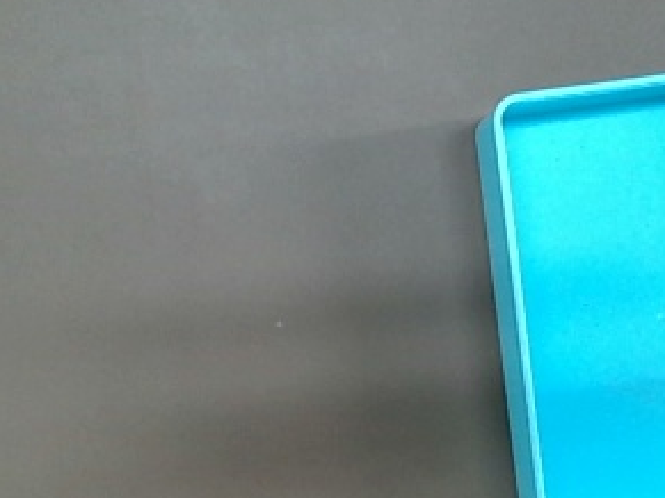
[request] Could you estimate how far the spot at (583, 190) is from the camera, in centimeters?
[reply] 58.8 cm
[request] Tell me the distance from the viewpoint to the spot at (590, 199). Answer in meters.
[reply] 0.589 m
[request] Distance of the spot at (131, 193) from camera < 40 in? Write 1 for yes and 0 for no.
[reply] 1
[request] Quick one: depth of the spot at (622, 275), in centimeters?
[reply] 59.4 cm
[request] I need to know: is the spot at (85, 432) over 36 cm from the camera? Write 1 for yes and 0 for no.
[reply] 1
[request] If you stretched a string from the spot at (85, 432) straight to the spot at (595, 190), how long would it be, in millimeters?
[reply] 377 mm
